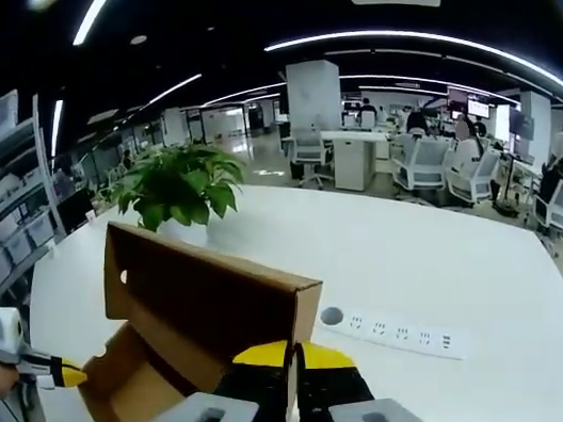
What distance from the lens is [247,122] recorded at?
18.646ft

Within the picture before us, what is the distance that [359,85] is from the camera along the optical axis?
16.897 ft

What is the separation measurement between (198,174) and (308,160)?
2.76 metres

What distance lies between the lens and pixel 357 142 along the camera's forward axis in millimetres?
2700

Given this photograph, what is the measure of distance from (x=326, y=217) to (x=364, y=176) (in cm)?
245.0

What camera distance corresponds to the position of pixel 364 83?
5.09 m

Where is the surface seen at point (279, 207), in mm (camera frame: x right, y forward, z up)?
(-6, 831, 14)

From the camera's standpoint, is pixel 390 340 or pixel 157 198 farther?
pixel 157 198

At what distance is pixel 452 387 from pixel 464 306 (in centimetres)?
18.4

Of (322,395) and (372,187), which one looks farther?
(372,187)

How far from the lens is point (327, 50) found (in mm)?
3950

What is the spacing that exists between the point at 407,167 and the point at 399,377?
2.23 m

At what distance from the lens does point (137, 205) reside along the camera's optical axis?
523 millimetres

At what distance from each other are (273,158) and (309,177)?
1959 mm

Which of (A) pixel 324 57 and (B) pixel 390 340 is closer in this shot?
(B) pixel 390 340

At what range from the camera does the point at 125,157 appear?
481.2 cm

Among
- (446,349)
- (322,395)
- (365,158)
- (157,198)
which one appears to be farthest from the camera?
(365,158)

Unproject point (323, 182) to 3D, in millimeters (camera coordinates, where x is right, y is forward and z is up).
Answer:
(631, 3352, 432)

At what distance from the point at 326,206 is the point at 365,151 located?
93.99 inches

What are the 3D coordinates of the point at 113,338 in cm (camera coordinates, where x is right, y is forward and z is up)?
(-26.8, 23.5, -18.5)

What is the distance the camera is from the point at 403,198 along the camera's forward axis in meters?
2.21

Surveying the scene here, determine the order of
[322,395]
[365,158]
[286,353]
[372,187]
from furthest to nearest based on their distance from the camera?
1. [372,187]
2. [365,158]
3. [286,353]
4. [322,395]

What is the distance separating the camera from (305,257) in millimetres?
531
